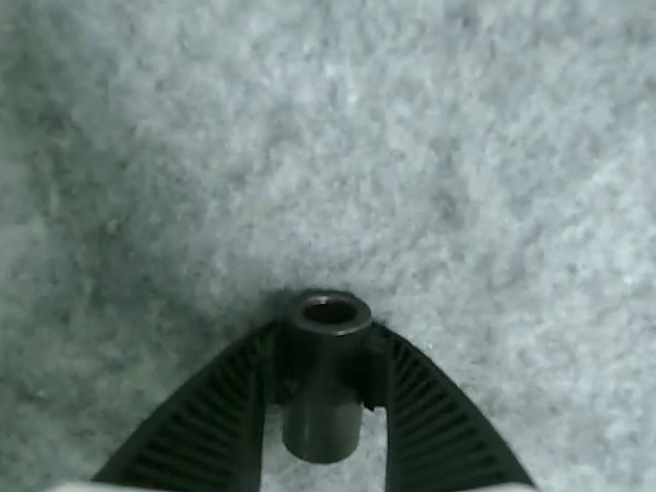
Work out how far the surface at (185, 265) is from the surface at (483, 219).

6.6 cm

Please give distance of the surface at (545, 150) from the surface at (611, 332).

4.0 cm

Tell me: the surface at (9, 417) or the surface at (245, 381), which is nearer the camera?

the surface at (245, 381)

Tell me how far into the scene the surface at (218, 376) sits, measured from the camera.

10.1 cm

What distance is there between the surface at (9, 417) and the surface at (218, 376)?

7.8 cm

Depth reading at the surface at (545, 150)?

9.8 cm

